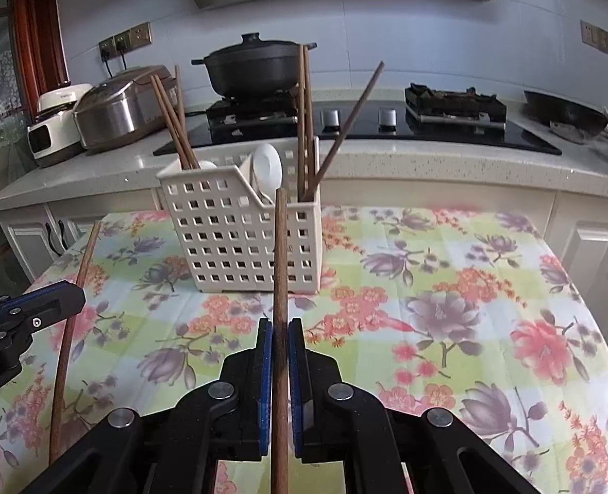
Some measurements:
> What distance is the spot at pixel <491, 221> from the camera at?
44 centimeters
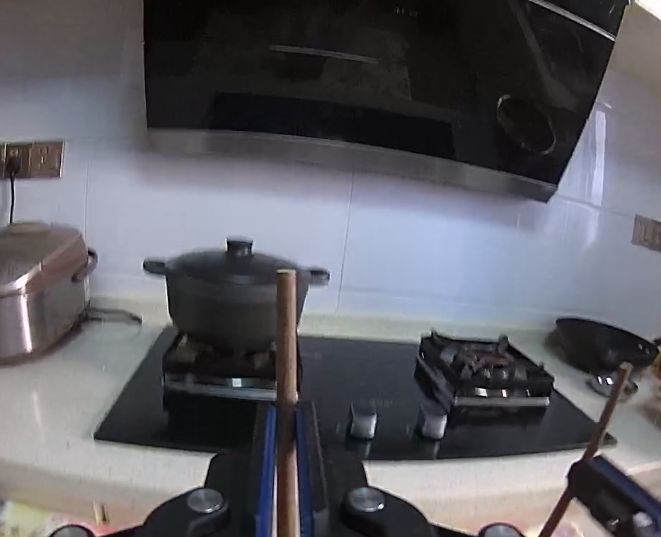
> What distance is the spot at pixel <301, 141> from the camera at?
82 centimeters
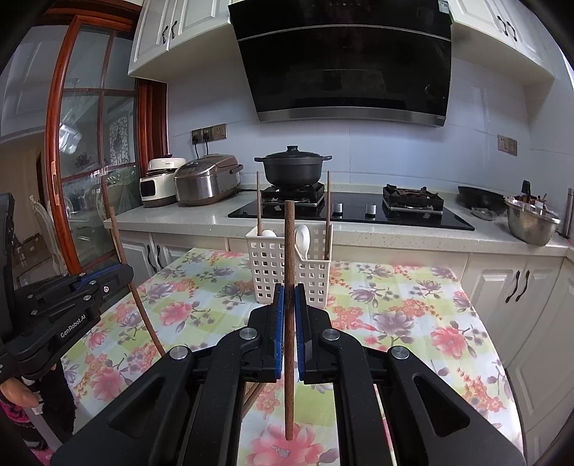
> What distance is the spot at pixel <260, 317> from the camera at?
9 centimeters
